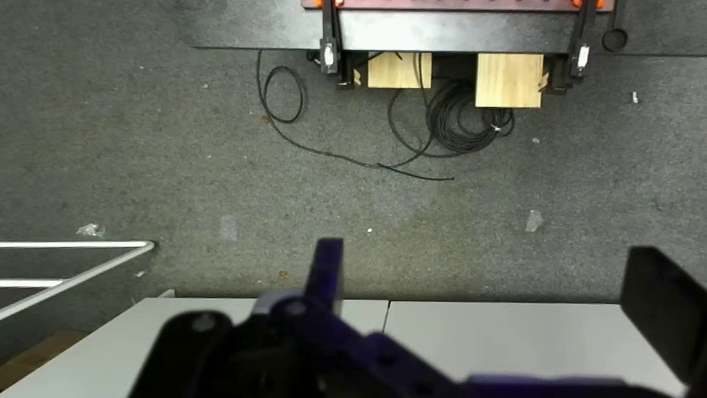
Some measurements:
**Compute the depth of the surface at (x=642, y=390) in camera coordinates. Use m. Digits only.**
0.092

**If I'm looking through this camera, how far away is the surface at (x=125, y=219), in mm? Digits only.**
1473

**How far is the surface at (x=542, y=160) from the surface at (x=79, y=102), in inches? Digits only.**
48.2

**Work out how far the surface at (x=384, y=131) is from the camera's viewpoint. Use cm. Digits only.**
136.2

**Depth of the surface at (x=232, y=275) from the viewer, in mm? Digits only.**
1459

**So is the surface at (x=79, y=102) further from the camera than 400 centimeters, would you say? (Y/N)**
N

